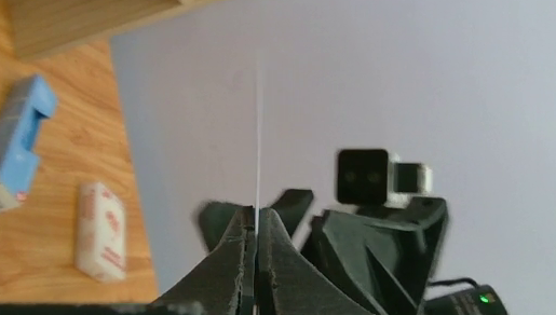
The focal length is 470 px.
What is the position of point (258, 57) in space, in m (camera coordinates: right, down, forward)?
(-0.035, -0.177, 0.829)

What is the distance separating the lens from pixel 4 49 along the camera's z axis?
49.9cm

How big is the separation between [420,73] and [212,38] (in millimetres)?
371

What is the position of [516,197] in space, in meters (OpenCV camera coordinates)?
(0.374, 0.064, 0.743)

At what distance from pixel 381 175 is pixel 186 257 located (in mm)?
527

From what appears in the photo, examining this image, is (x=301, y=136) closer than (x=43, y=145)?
No

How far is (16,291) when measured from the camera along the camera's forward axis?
0.411 metres

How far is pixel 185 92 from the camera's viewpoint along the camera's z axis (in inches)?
32.77

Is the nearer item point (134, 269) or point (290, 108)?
point (134, 269)

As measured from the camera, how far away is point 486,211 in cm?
74.3

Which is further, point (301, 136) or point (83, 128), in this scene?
point (301, 136)

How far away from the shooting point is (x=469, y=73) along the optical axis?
0.785m

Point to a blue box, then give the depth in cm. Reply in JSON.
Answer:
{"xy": [14, 144], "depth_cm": 41.6}

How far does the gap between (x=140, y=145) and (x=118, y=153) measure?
98 millimetres

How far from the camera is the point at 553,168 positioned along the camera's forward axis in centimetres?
74.7

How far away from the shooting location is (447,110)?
30.59 inches

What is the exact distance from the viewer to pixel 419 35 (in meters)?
0.806

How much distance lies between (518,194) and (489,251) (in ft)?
0.334
